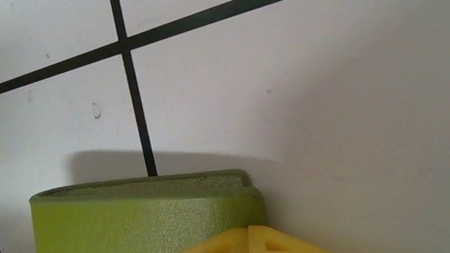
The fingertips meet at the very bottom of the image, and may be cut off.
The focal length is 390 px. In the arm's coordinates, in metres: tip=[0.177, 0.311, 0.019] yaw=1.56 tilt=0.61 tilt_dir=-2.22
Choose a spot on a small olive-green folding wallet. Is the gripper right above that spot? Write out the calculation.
Small olive-green folding wallet: pixel (100, 232)
Where the gripper would land: (266, 234)
Error right in the image ≈ -0.043 m
Error up in the image ≈ 0.000 m
Image right, in the arm's axes = (cos(yaw), sin(yaw)) = (cos(1.56), sin(1.56)) = (0.011, 1.000)
Image up, in the arm's axes = (-sin(yaw), cos(yaw)) = (-1.000, 0.011)
Move = error right × image right + error up × image up = -0.043 × (0.011, 1.000) + 0.000 × (-1.000, 0.011) = (0.000, -0.043) m
Goal = tip + move = (0.177, 0.311) + (0.000, -0.043) = (0.177, 0.268) m
Length of the move = √(0.000² + (-0.043)²) = 0.043 m
Lined up (within 0.02 m)? 0.043 ≥ 0.02, so no
